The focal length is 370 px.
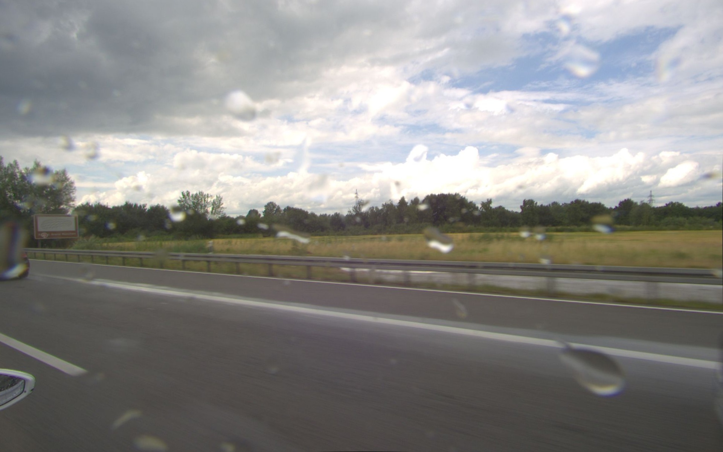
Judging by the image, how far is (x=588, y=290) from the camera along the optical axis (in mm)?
9627

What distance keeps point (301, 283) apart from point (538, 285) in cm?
691

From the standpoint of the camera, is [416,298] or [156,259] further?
[156,259]

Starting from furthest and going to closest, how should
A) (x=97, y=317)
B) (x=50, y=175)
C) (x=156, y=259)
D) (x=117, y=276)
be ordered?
(x=50, y=175)
(x=156, y=259)
(x=117, y=276)
(x=97, y=317)

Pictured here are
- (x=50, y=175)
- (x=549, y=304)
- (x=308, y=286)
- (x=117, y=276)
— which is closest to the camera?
(x=549, y=304)

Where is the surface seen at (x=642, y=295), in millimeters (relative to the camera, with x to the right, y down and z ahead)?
(6935, 1479, 9119)

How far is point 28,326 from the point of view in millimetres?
6189

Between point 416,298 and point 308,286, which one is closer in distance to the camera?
point 416,298

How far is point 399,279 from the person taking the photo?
41.2 feet

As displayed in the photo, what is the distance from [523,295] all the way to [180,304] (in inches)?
323

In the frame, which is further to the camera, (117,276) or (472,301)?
(117,276)

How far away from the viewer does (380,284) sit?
1121 centimetres

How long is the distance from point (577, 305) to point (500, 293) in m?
2.34

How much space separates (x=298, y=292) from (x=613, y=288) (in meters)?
9.22

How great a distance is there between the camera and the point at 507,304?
787 cm

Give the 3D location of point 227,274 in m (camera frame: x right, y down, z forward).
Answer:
(-5.11, 1.53, 14.07)

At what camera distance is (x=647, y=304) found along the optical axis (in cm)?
845

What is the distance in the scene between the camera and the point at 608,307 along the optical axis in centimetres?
751

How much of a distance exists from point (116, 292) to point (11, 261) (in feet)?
21.8

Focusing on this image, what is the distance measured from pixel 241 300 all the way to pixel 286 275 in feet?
18.4

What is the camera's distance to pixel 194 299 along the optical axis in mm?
8493

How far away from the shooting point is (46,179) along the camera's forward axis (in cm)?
4200

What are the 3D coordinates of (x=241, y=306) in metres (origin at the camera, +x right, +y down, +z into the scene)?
(-2.53, 1.47, 7.73)
